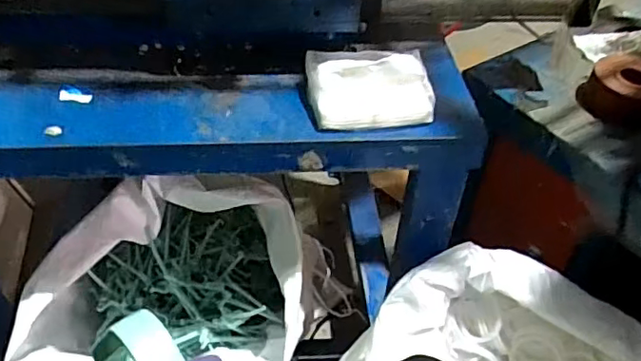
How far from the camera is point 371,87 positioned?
1.906ft

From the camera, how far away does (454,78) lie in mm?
641

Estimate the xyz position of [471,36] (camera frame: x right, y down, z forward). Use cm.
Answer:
(50.3, -48.1, 192.9)

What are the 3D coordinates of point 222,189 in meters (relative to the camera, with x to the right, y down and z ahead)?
(-0.133, 0.012, 0.782)

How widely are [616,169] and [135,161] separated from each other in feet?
1.717

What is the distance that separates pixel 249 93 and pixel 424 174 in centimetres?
20.8

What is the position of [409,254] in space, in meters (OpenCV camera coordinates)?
(0.109, 0.091, 0.712)

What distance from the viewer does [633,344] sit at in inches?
25.25

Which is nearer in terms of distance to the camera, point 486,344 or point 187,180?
point 486,344

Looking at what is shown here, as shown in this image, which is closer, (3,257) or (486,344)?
(486,344)

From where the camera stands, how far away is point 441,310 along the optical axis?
2.126 feet

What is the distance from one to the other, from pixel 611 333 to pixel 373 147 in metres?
0.348

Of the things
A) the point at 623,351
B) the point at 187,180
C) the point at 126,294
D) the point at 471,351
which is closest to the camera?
the point at 623,351

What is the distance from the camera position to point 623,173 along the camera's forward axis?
2.111 ft

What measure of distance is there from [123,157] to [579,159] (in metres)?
0.521

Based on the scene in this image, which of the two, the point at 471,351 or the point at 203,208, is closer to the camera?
the point at 471,351

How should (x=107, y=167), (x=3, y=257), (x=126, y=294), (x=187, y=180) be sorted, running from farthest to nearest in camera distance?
(x=3, y=257) > (x=126, y=294) > (x=187, y=180) > (x=107, y=167)

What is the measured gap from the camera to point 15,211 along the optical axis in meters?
1.252

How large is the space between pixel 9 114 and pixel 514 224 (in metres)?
0.704

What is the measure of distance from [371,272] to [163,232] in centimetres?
37.9

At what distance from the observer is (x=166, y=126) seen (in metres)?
0.581

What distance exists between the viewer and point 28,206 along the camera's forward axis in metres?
1.280

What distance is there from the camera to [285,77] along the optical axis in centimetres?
64.2
